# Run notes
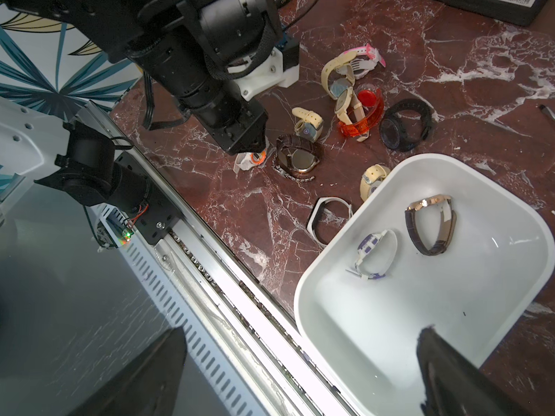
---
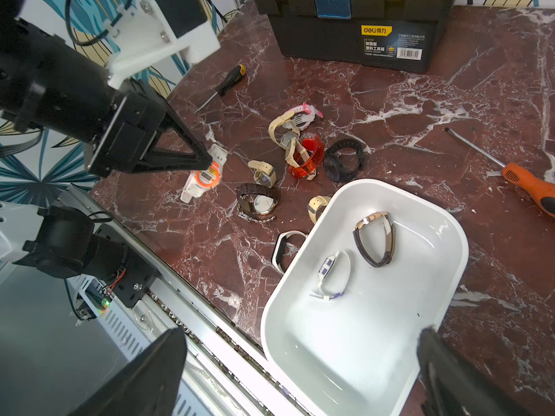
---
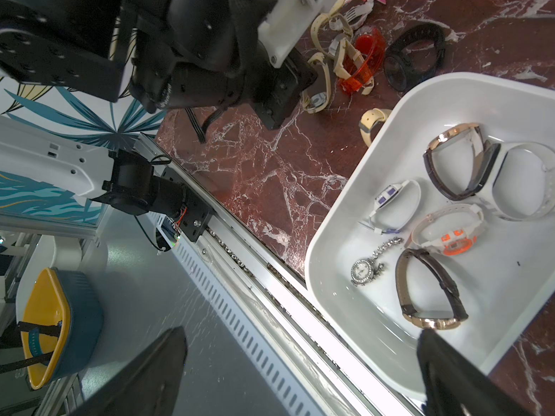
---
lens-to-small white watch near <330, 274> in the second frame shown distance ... 34 centimeters
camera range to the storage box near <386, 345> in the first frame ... 28 centimeters
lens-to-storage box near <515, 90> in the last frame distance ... 17 centimeters
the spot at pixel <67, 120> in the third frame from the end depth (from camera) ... 59 centimeters
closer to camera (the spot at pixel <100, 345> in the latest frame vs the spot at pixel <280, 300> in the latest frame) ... the spot at pixel <280, 300> in the latest frame
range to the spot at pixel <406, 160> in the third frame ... 26 centimeters
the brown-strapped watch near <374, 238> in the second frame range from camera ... 34 centimeters
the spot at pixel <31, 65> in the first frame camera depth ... 50 centimeters
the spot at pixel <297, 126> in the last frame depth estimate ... 38 centimeters
